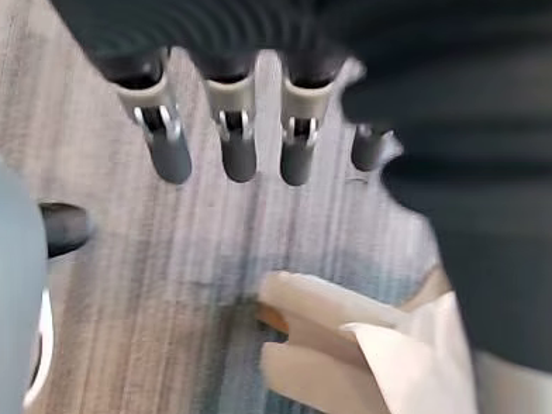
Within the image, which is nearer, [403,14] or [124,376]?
[403,14]

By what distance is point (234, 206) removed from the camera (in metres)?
0.60

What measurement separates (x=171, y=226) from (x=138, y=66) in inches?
18.56

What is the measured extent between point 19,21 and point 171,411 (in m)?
0.52

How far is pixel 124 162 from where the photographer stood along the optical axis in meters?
0.54

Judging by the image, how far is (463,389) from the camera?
22.1 cm

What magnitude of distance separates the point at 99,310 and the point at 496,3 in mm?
570

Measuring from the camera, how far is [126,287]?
548mm

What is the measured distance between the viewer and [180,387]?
1.885 feet

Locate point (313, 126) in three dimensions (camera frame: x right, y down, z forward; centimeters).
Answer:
(1.4, -3.0, 15.7)

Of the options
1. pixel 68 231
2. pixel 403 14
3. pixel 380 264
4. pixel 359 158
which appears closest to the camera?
pixel 403 14

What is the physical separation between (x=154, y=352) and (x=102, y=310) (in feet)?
0.29

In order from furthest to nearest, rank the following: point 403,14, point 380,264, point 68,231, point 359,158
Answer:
1. point 380,264
2. point 68,231
3. point 359,158
4. point 403,14

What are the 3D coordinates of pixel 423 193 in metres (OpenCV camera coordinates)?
(0.022, -0.002, 0.064)

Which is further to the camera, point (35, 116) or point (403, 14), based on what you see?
point (35, 116)

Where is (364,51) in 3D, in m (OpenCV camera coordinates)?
(0.013, -0.023, 0.064)

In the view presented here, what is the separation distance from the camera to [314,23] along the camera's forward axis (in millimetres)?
73

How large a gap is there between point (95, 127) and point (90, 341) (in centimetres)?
26.8

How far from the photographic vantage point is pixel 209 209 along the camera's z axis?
58.4cm

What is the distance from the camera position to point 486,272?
6.2cm

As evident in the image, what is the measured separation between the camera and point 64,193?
0.52 metres

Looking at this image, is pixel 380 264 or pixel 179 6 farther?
pixel 380 264

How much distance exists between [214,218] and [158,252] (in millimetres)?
87
